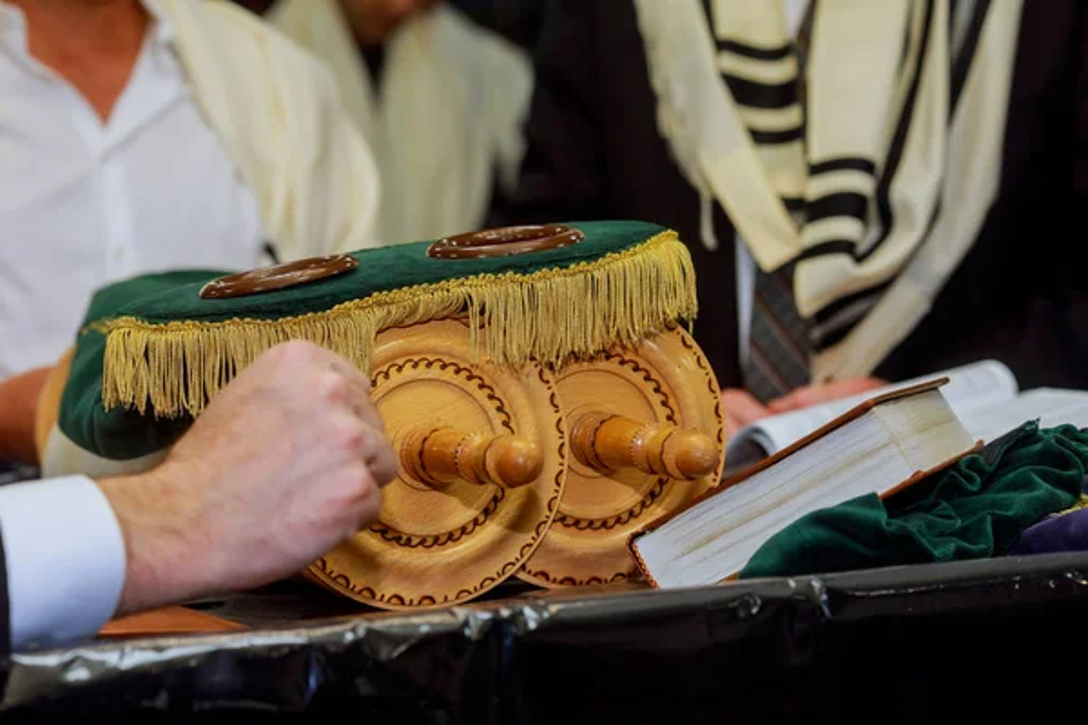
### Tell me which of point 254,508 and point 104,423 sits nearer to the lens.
Point 254,508.

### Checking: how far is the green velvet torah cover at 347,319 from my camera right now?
Roughly 1.31m.

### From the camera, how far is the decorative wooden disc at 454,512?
Roughly 1.32m.

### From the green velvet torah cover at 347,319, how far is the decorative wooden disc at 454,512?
Roughly 0.14m.

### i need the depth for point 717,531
Roughly 1.30m.

